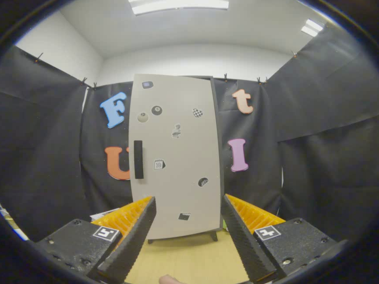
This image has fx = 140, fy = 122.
the shoe cabinet at (176, 157) breadth (inches) ... 12.9
the shoe cabinet at (176, 157) depth value (inches) ... 19.3
